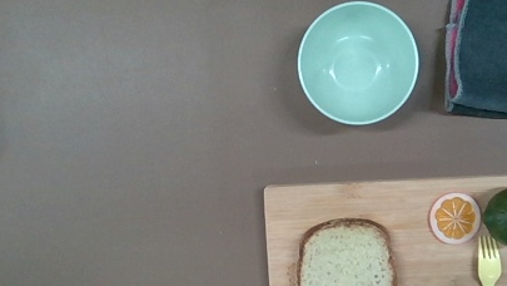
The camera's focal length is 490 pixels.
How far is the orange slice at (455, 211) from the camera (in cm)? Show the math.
Physical span ≈ 5.6 cm
Edge pixels: (455, 193), (455, 243)
Apparent span = 243 - 193 = 50 px
Depth = focal length × physical span / apparent span = 490 × 5.6 / 50 = 54.9 cm
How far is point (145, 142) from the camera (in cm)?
54.6
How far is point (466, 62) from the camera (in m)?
0.507
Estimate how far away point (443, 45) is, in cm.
52.9
